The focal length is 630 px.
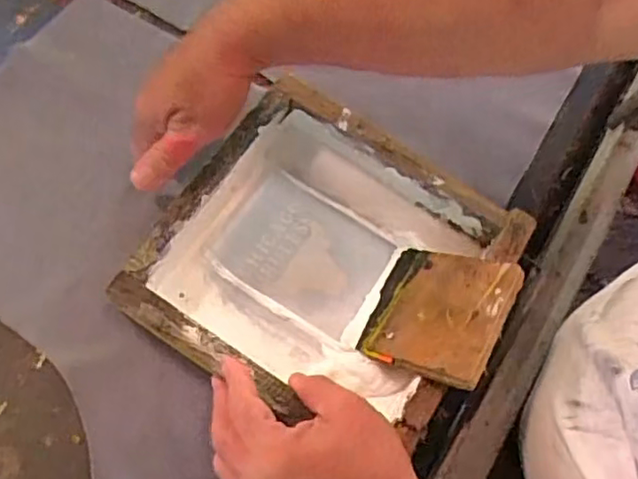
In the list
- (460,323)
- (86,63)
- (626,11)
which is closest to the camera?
(626,11)

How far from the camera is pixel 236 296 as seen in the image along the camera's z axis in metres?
0.528

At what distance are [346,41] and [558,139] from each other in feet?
0.941

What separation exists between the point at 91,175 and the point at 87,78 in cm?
11.1

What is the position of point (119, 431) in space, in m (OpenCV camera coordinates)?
(-0.151, 0.145, 0.478)

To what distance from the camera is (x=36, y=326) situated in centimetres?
50.8

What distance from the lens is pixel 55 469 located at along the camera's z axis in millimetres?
464

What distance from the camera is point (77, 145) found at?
0.582m

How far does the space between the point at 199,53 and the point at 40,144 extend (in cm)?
23.6

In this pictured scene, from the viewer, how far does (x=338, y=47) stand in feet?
1.407

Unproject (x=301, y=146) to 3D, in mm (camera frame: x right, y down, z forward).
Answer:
(-16, -84, 573)

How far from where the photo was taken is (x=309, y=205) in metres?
0.561

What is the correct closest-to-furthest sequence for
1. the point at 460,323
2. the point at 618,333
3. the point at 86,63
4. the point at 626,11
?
the point at 626,11
the point at 618,333
the point at 460,323
the point at 86,63

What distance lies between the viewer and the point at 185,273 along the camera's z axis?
0.531 m

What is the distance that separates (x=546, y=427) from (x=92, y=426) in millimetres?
337

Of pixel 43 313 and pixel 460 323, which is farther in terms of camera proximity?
pixel 43 313

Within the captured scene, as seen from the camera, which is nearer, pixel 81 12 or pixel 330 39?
pixel 330 39

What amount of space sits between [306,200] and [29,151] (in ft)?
0.841

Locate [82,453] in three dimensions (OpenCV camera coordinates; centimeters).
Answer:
(-17.6, 16.0, 47.1)

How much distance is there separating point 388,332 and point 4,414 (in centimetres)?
29.9

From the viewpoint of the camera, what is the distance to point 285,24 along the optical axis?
1.366 ft

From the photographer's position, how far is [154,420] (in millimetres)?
481

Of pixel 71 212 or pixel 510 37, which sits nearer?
pixel 510 37
